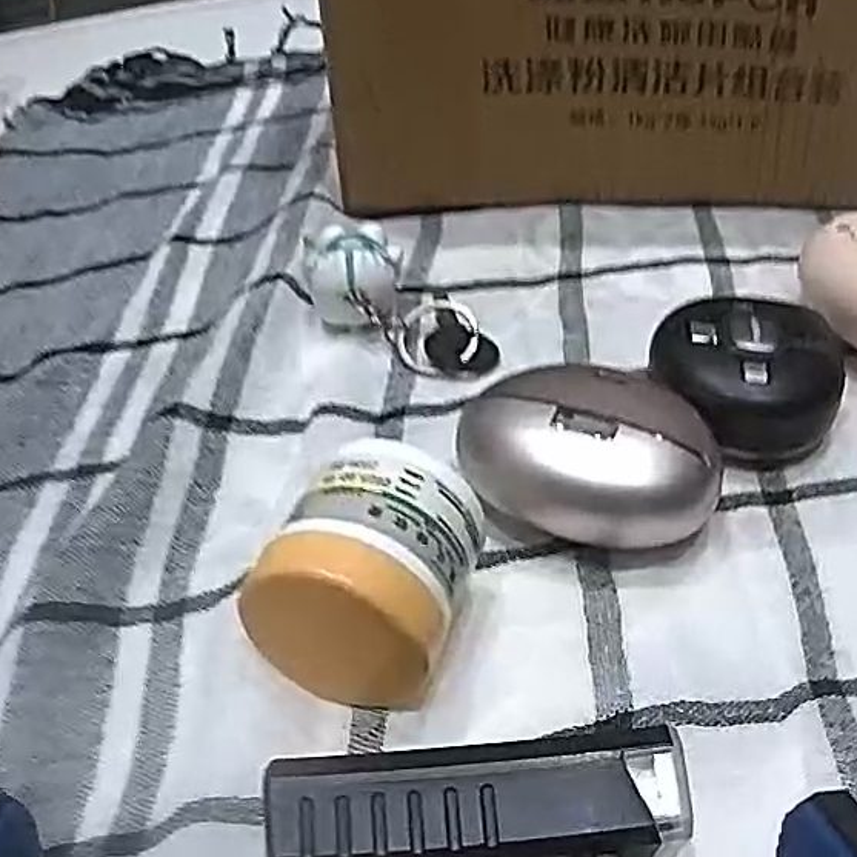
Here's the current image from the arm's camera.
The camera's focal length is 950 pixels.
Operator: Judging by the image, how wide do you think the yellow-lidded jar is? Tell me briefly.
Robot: The true width of the yellow-lidded jar is 3.6 centimeters.
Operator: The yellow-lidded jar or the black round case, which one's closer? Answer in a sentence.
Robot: For the black round case versus the yellow-lidded jar, closer to the camera is the yellow-lidded jar.
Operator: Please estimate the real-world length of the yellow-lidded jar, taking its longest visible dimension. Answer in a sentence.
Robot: The true length of the yellow-lidded jar, not its pixel size, is 5.3 centimeters.
